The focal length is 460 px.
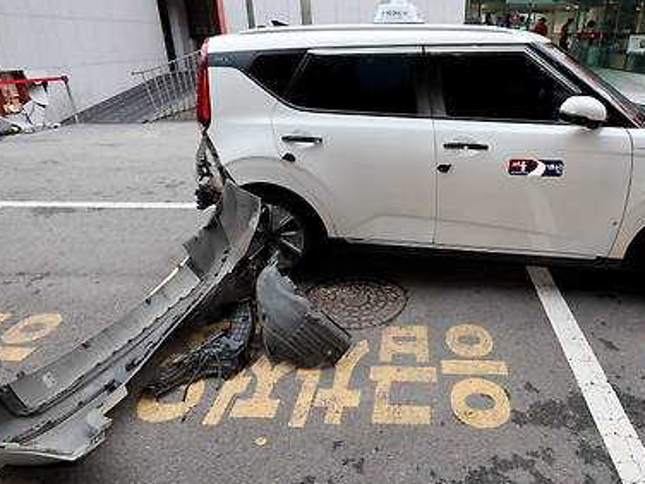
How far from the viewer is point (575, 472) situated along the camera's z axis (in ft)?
6.69

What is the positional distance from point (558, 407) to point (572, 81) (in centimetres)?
205

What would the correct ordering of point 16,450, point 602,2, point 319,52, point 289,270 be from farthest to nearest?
1. point 602,2
2. point 289,270
3. point 319,52
4. point 16,450

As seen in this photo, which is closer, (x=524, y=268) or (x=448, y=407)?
(x=448, y=407)

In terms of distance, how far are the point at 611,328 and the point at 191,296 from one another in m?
2.82

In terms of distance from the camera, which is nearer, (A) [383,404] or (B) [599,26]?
(A) [383,404]

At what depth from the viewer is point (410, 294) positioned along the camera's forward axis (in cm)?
351

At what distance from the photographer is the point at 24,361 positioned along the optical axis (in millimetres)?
3255

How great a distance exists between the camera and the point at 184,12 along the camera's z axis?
18533mm

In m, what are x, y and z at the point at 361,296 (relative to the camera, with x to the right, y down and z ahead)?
(0.33, 0.40, 3.55)

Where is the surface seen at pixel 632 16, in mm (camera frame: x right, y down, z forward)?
(11091, -8088, 14124)

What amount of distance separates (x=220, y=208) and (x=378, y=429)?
1.92 m

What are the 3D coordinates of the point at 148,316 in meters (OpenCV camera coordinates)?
(-1.02, 0.44, 3.09)

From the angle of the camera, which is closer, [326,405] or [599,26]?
[326,405]

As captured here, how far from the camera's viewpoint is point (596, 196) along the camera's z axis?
2792 mm

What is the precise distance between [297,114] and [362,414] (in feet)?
6.73

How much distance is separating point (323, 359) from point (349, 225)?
41.1 inches

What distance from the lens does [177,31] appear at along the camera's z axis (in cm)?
1822

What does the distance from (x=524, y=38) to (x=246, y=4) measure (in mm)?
14039

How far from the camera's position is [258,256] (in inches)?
145

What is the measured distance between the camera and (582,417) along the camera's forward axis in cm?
230

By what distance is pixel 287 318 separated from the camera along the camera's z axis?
2.87 m

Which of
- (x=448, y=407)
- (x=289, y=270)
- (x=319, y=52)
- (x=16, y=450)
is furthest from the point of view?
(x=289, y=270)
